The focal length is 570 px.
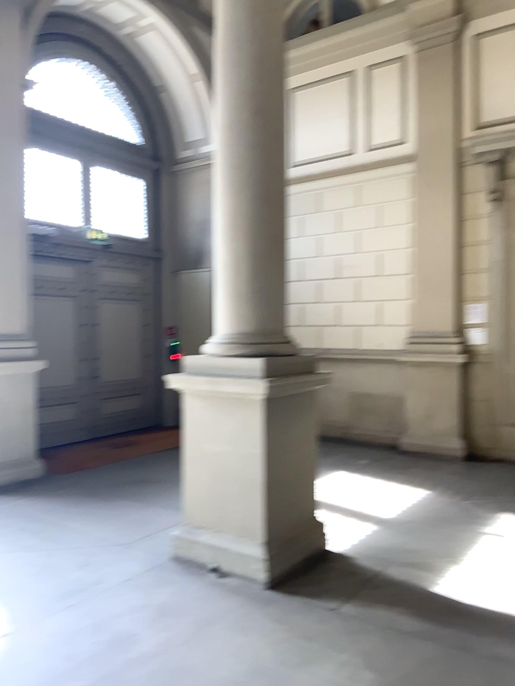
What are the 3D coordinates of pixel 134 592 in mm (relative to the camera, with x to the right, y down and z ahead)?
(-754, 1583, 3525)

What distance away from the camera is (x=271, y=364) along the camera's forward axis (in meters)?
3.79

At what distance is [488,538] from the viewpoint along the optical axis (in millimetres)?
4359

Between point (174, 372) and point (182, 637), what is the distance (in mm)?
1722

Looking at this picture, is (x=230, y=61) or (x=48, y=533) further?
(x=48, y=533)

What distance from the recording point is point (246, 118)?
393 centimetres

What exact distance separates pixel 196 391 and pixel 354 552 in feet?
5.35

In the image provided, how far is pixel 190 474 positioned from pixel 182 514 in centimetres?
33

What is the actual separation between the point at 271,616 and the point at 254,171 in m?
2.79

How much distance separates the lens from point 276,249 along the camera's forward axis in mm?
3953

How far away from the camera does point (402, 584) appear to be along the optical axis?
11.9ft

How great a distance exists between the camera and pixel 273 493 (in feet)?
12.6

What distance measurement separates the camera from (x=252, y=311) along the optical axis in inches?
155

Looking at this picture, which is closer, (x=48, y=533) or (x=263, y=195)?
(x=263, y=195)

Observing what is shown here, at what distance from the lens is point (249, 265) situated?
12.9ft

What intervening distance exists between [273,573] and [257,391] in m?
1.17

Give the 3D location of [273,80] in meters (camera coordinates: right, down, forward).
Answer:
(0.12, -1.76, 3.94)

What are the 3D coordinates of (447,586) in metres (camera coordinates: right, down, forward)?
(1.21, 1.59, 3.61)

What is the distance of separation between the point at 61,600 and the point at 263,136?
127 inches

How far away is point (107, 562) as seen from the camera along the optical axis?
3.96 m
